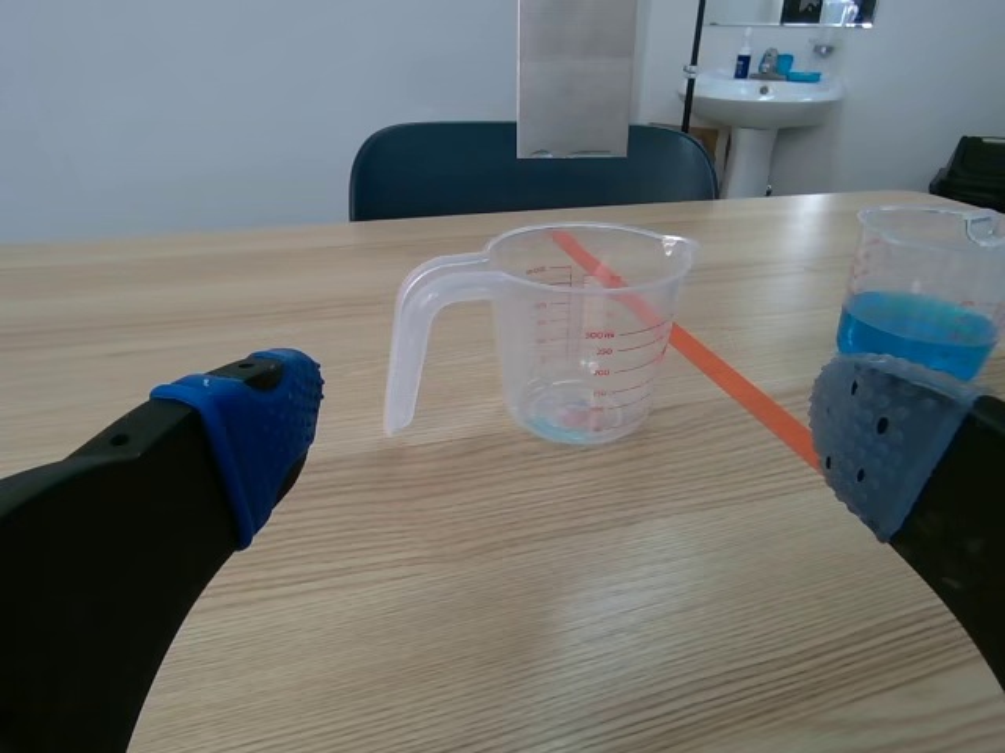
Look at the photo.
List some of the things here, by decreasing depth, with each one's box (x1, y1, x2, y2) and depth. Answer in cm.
1. silver faucet: [751, 47, 785, 80]; 237.7 cm
2. white pedestal sink: [694, 71, 843, 198]; 230.3 cm
3. dark blue chair: [350, 122, 718, 221]; 70.4 cm
4. orange tape strip: [553, 231, 820, 472]; 32.7 cm
5. clear plastic measuring cup: [837, 207, 1005, 380]; 31.5 cm
6. clear plastic measuring cup: [385, 224, 697, 444]; 24.8 cm

